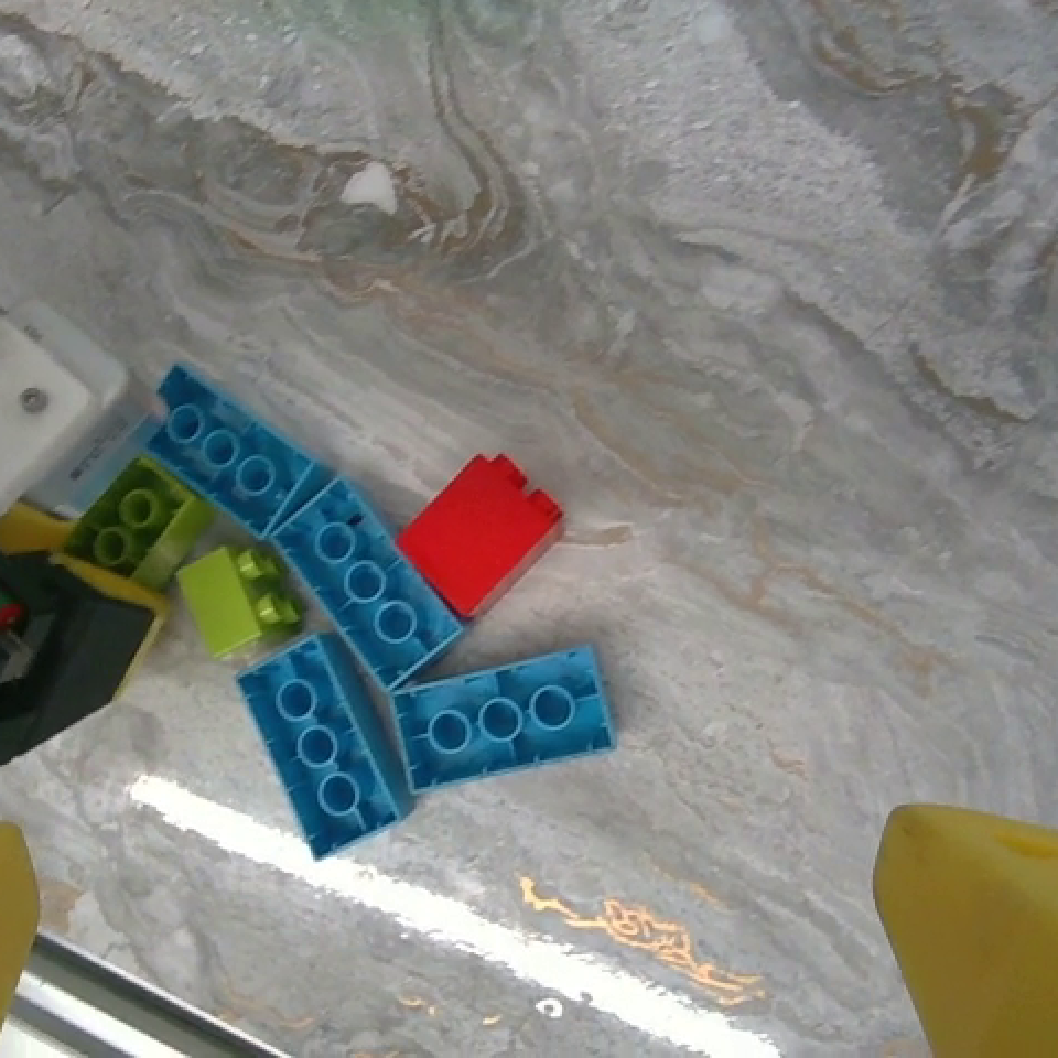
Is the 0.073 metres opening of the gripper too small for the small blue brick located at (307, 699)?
nope

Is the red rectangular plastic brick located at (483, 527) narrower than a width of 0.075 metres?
yep

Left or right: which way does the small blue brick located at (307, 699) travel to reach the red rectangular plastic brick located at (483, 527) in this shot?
right

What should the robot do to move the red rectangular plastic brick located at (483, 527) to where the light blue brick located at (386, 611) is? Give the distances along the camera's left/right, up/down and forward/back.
left by 0.030 metres / down by 0.026 metres / forward by 0.013 metres

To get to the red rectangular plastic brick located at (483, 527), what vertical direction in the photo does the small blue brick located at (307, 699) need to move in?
up

